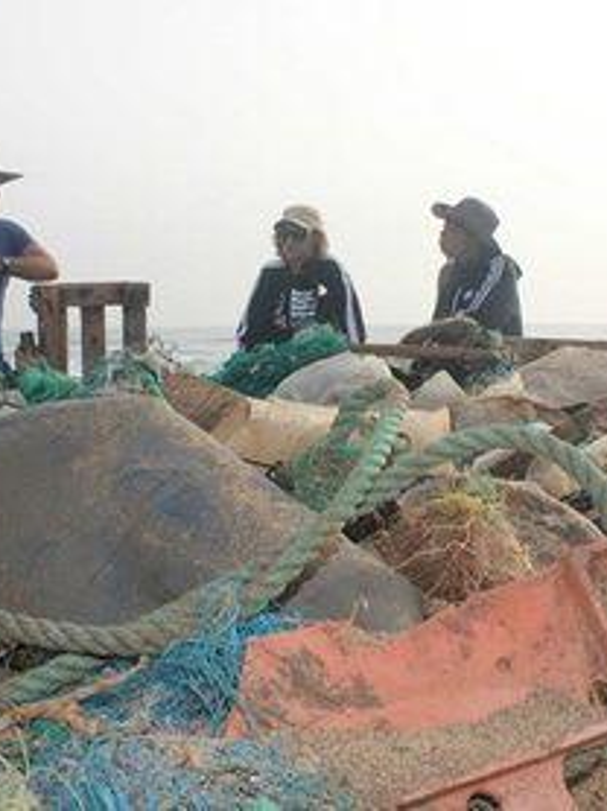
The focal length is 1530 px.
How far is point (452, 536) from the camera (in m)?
2.873
